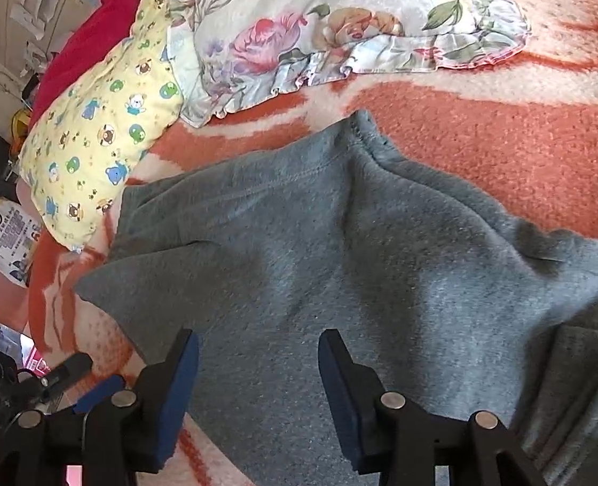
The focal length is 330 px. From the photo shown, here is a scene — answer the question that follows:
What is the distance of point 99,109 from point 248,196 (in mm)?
336

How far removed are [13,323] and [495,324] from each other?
251.8 cm

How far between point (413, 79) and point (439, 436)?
0.886ft

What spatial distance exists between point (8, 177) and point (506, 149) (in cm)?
262.0

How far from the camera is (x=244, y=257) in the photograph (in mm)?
258

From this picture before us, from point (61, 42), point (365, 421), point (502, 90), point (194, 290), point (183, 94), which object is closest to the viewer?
point (365, 421)

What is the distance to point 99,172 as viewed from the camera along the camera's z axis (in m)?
0.412

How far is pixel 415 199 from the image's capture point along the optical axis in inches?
5.96

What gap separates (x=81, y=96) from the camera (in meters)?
0.436

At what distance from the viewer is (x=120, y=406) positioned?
65mm

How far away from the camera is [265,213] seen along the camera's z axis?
0.815ft

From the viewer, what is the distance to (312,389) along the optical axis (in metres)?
0.185

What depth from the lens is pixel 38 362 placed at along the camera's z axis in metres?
1.306

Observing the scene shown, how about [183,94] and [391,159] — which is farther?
[183,94]

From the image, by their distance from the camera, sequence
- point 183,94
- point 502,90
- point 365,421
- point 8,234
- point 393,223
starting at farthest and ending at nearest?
point 8,234, point 183,94, point 502,90, point 393,223, point 365,421

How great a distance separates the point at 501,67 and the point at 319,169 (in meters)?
0.186

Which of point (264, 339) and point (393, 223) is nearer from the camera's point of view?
point (393, 223)

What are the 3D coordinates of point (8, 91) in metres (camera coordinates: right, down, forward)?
(-2.131, -1.195, 1.529)

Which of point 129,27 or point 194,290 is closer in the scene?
point 194,290

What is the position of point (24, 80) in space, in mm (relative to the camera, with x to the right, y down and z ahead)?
(-1972, -1248, 1562)

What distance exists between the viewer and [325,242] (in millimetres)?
223

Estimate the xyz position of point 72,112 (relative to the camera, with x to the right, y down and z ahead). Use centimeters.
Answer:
(-36.4, -22.2, 41.4)

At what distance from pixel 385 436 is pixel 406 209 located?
0.110 meters
